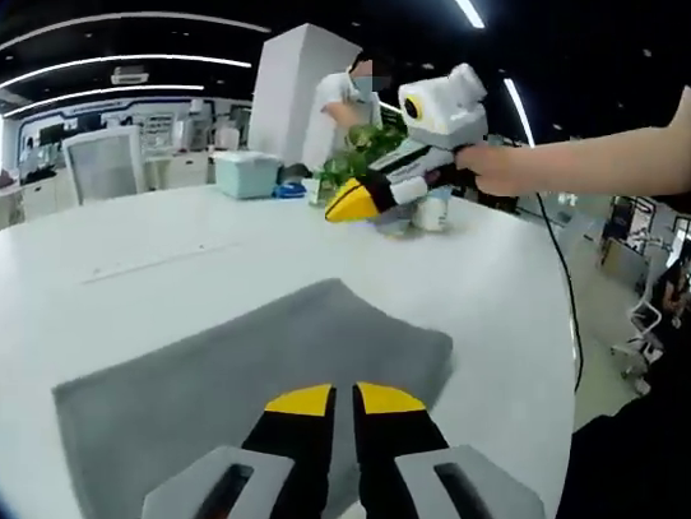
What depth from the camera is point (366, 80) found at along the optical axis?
139.6cm

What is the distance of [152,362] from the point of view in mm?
190

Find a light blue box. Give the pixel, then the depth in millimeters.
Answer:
[246,174], 740 millimeters

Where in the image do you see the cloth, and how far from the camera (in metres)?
(264,375), 0.213 metres

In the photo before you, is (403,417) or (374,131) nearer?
(403,417)

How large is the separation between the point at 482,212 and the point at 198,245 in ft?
4.269

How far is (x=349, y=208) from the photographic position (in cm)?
24.8

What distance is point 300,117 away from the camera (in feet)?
9.791

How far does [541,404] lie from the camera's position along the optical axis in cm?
19.7

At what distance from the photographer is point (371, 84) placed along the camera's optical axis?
1.424 m

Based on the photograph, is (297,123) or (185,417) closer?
(185,417)

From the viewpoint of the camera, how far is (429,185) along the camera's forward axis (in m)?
0.232

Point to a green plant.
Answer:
[363, 156]

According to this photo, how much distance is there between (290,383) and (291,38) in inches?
155.00

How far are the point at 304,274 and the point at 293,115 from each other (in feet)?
10.298

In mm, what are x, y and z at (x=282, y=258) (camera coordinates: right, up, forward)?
(-105, 2, 440)

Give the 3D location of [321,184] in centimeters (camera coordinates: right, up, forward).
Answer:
(-7.0, 21.9, 76.8)

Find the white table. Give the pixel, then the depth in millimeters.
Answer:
(149,258), 362 millimeters

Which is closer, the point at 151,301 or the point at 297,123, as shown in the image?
the point at 151,301

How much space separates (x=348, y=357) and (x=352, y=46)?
13.453ft

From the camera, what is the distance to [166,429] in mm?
138
